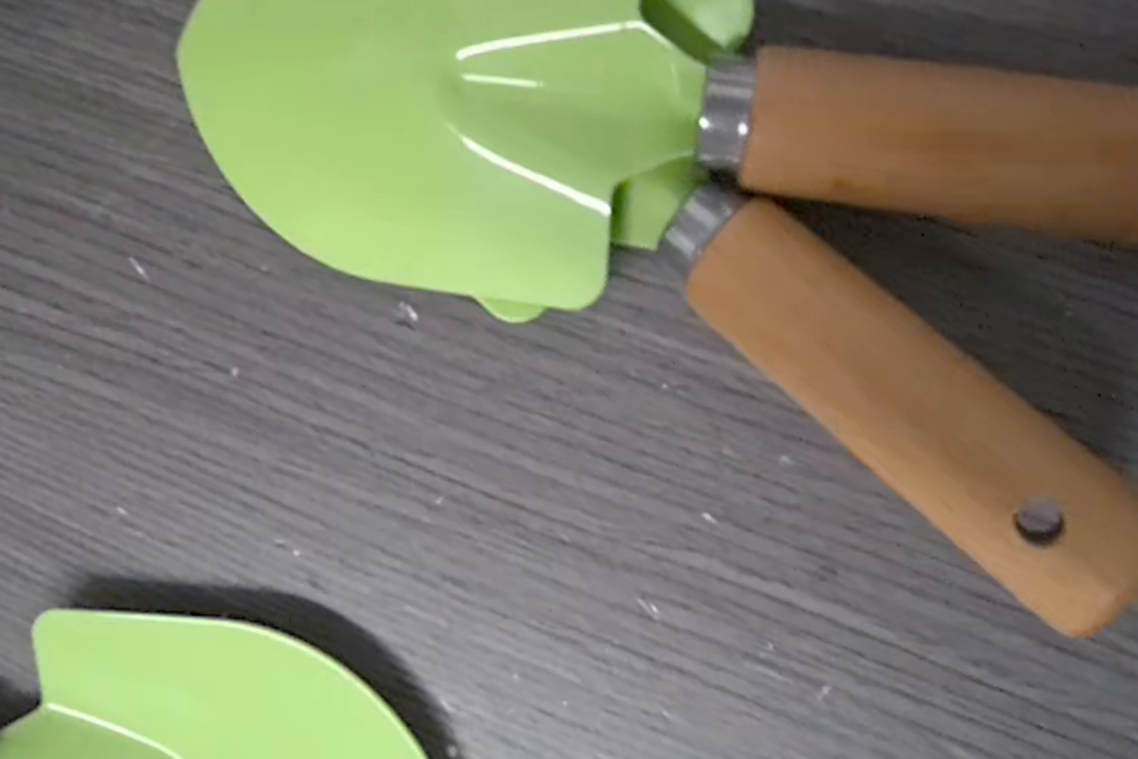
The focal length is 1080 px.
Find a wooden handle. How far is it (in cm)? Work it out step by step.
Position in the image: (897, 391)
Opposite edges: (876, 473), (973, 360)
Span in the image = sqrt((973 - 876)^2 + (473 - 360)^2) = 149 px
Actual span ≈ 2.2 cm
Depth = focal length * actual span / span in the image = 1080 * 2.2 / 149 = 15.9 cm
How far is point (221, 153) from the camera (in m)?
0.221
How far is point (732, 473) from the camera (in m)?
0.202
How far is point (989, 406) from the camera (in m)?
0.161
